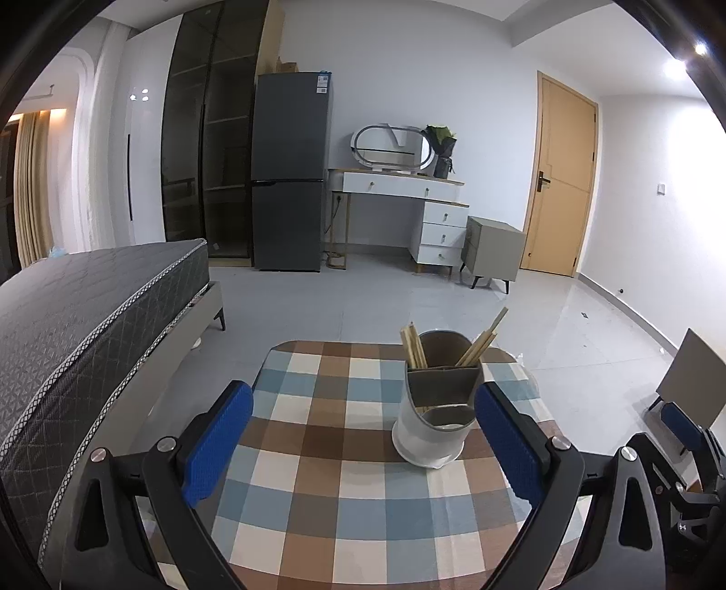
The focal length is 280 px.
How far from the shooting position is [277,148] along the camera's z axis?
1510 mm

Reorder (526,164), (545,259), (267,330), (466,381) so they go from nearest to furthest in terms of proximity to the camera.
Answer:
1. (466,381)
2. (267,330)
3. (526,164)
4. (545,259)

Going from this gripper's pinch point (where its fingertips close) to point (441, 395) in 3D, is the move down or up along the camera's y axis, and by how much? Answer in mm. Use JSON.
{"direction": "down", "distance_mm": 86}

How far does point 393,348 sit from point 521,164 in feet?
8.083

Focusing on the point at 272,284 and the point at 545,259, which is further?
the point at 545,259

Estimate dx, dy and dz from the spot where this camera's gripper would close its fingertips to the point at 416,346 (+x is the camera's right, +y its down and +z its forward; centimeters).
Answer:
(7.0, 1.3, 22.4)

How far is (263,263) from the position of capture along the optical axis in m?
1.897

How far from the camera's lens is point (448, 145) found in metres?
1.852

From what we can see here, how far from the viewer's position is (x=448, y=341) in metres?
0.379

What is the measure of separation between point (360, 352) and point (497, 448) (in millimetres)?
539

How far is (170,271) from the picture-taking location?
783 millimetres

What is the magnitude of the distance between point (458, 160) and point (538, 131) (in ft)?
3.249

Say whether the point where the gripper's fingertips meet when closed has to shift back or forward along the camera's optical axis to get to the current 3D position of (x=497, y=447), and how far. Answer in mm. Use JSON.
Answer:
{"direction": "back", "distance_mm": 47}

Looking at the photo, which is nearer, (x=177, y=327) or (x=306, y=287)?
(x=177, y=327)

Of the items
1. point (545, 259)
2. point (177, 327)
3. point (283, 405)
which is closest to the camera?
point (283, 405)

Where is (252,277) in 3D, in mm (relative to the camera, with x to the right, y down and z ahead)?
(-754, -225, 1823)

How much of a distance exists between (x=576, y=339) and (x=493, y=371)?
4.413ft

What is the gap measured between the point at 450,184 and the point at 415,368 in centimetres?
177.8

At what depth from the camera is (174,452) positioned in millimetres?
60

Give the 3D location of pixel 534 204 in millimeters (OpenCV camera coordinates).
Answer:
(1697, -1038, 2246)

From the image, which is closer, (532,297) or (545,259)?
(532,297)

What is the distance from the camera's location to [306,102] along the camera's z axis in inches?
54.47

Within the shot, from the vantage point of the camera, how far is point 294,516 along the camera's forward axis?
0.934 ft

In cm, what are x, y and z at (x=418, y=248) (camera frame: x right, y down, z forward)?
(41.0, -45.0, 200.1)

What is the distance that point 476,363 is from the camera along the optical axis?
0.364 m

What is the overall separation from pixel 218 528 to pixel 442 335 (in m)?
0.410

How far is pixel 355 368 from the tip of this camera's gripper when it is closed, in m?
0.451
